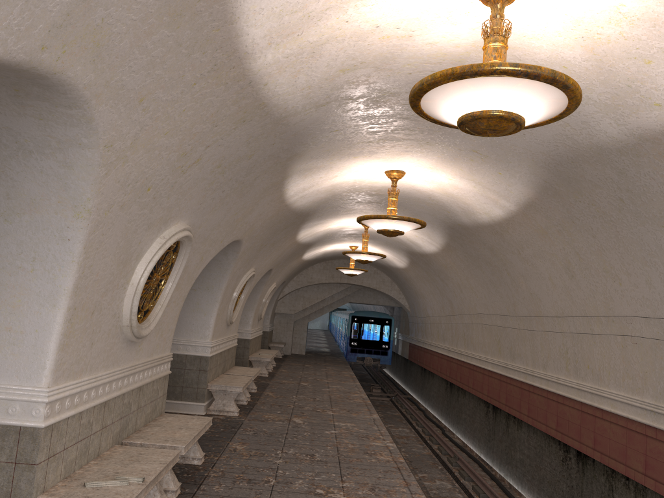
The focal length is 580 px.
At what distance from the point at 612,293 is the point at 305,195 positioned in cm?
446

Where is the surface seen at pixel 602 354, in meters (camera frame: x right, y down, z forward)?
(3.53, 1.37, 7.50)

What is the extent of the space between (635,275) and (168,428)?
211 inches

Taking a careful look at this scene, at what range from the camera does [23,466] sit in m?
3.83

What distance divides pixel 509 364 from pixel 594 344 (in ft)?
11.6

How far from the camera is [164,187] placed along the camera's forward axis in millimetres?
4555

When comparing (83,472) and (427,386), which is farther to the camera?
(427,386)

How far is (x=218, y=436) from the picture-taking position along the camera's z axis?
8273 millimetres

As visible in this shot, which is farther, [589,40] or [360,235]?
[360,235]

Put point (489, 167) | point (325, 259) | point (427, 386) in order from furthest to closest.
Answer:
1. point (325, 259)
2. point (427, 386)
3. point (489, 167)

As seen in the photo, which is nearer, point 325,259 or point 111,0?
point 111,0

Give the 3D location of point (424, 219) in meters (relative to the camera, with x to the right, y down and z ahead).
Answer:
(1.81, -0.58, 11.24)

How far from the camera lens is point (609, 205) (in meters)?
5.96

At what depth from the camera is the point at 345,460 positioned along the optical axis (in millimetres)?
7560

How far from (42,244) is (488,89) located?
9.77 ft

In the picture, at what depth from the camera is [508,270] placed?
10.0 m

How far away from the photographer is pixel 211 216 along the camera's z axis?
249 inches

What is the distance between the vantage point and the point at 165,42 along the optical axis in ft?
9.87

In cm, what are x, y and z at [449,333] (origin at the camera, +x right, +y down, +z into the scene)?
(332, 240, 1631)

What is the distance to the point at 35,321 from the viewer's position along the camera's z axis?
12.8ft

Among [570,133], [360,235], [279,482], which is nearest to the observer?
[570,133]

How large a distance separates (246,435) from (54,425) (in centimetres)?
474

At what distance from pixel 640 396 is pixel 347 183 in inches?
192
